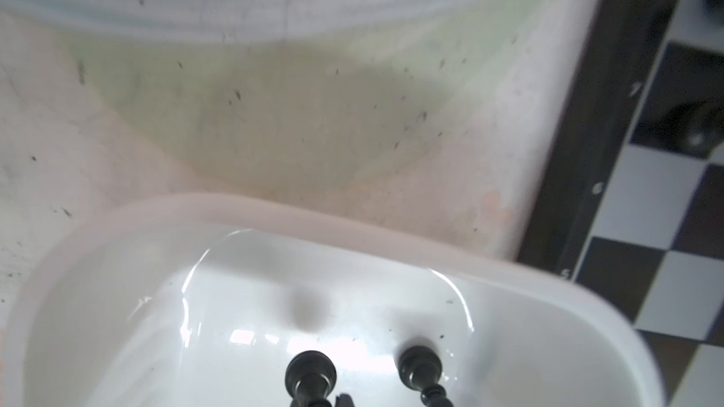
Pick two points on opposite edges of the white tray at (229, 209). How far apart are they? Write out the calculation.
Physical size: about 14.9 cm
Opposite edges: (4, 357), (651, 357)
Apparent size = 651 - 4 = 647 px
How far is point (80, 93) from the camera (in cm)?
11.5
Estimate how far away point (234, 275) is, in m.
0.129
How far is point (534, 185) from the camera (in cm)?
12.5
